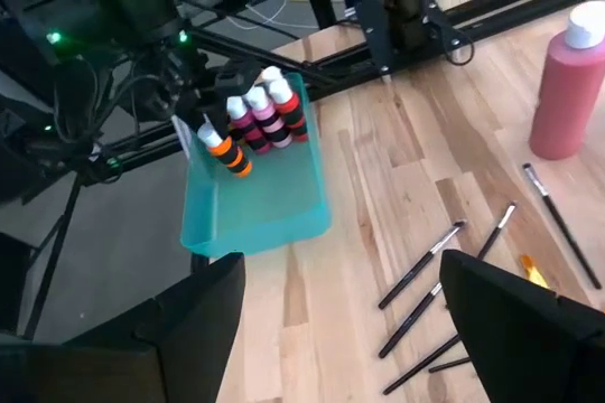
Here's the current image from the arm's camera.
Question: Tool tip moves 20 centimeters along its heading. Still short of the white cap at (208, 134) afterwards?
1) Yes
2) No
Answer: 1)

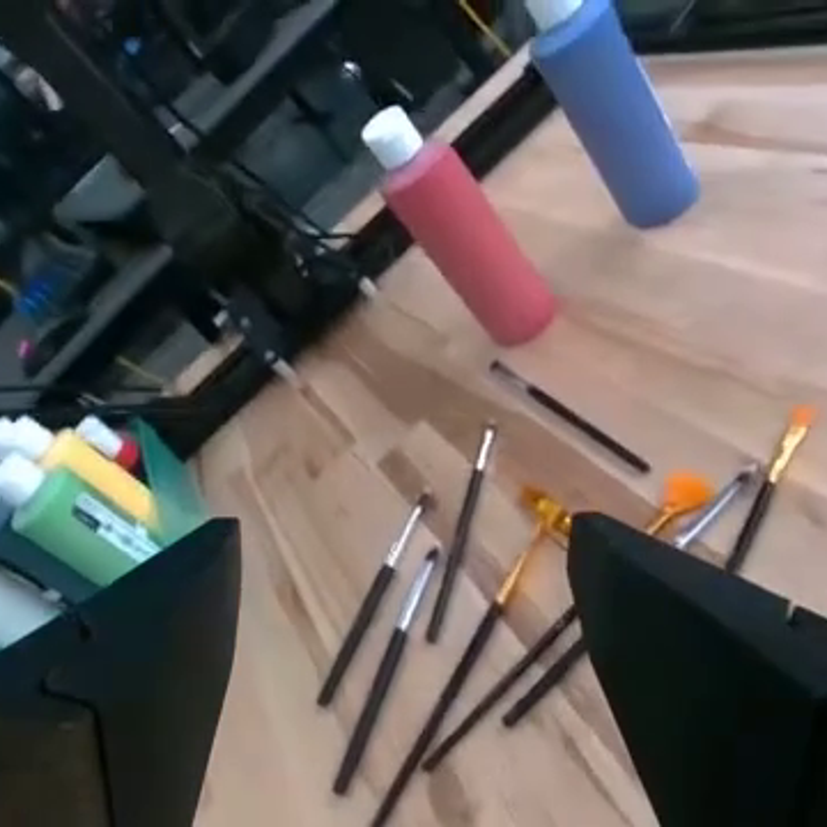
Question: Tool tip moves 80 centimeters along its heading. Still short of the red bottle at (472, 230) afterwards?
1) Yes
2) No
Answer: 2)

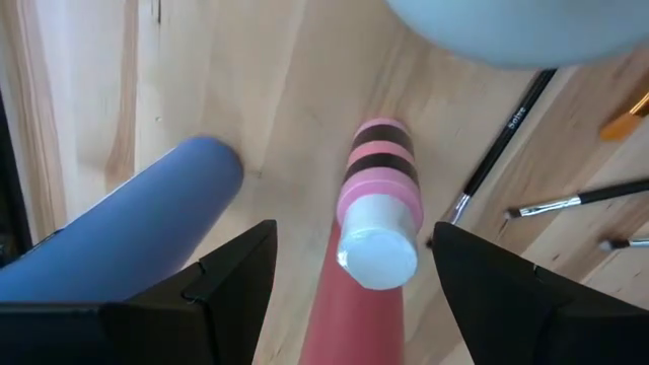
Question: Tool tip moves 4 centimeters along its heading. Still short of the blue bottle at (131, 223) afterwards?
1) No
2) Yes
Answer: 1)

